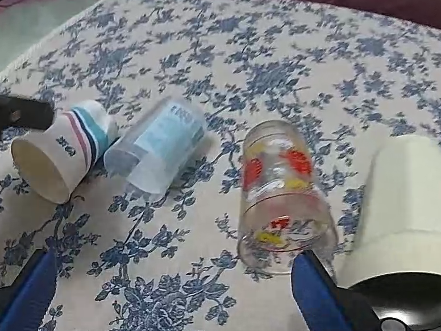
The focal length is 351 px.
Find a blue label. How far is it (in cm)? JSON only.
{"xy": [156, 151], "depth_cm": 26.7}
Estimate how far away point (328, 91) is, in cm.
37.3
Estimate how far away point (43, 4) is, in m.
0.808
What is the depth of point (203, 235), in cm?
26.6
